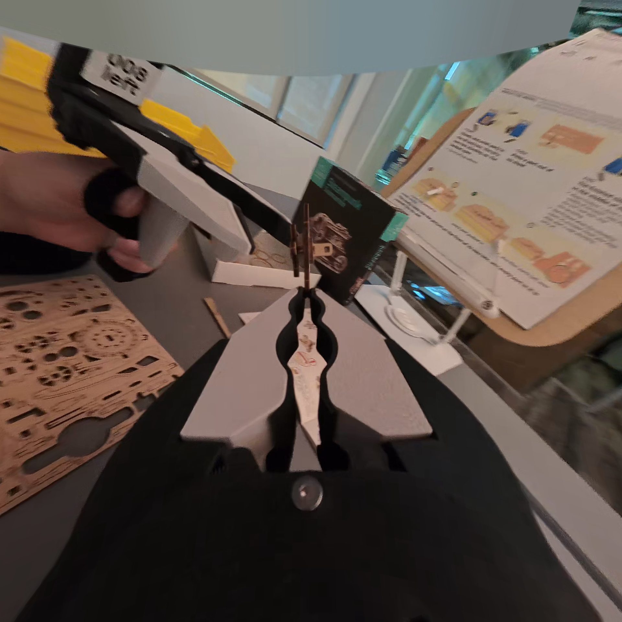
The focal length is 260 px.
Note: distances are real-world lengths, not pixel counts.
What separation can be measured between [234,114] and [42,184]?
2974mm

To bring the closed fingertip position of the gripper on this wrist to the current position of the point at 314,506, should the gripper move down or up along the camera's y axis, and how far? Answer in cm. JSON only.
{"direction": "down", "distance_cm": 5.0}

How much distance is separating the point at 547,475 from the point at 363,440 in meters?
0.472

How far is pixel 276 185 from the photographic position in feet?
10.429

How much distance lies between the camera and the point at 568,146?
12.83 inches

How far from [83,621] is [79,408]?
18.5cm

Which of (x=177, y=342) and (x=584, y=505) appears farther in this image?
(x=584, y=505)

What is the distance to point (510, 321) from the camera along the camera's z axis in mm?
320

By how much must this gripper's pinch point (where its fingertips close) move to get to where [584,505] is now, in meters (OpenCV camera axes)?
(0.367, 0.273, 0.195)

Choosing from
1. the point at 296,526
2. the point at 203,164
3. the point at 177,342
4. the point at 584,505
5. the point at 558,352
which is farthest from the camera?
the point at 558,352

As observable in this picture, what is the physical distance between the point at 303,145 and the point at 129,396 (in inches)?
136.54

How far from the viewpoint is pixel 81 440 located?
163 mm

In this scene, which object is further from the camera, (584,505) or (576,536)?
(584,505)

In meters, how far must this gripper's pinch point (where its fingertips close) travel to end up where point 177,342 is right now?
0.162

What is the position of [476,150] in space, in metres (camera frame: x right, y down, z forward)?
(0.245, -0.238, 0.387)

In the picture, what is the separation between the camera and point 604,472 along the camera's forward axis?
6.336 feet

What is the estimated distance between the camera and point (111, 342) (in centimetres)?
21.7

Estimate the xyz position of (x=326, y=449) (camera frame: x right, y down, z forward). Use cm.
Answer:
(1.3, 12.2, 22.9)

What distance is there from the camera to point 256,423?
6.7 cm

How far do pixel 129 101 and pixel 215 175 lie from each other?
80 mm

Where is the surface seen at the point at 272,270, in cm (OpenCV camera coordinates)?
(-5.4, -5.7, 36.7)

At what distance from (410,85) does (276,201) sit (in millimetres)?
3296

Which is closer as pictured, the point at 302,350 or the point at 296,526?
the point at 296,526

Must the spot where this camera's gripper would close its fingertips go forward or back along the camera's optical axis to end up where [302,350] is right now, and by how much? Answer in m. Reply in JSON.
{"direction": "forward", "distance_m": 0.143}

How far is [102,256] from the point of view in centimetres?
20.6

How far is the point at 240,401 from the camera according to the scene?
7.2 centimetres

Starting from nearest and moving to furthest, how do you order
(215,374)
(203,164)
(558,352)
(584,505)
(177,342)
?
1. (215,374)
2. (203,164)
3. (177,342)
4. (584,505)
5. (558,352)
